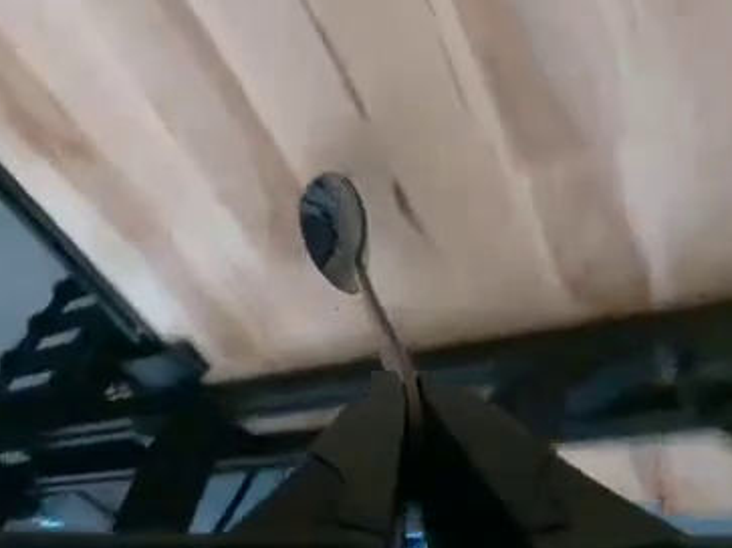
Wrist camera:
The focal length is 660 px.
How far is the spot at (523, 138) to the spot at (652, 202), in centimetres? 6
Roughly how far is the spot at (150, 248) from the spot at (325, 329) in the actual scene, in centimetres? 10
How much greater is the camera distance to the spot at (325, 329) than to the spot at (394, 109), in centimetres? 10
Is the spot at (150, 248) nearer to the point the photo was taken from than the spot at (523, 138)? No
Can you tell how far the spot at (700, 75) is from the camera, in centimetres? 22
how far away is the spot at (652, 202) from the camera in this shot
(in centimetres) 26
